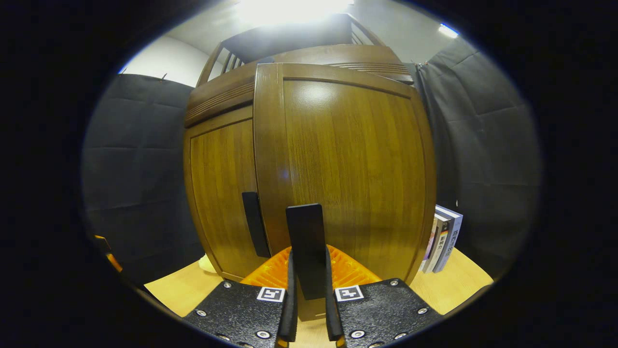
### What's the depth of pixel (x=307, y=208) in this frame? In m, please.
The camera is 0.133 metres from pixel (x=307, y=208).

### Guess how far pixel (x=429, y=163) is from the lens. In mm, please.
I'd estimate 198 millimetres.

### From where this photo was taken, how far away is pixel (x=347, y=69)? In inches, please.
The camera is 6.5 inches from pixel (x=347, y=69).

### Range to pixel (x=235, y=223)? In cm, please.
28.4 centimetres.

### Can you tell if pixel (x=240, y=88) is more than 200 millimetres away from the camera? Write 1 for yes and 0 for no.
1

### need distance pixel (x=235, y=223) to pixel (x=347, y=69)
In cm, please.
Around 36.9 centimetres.

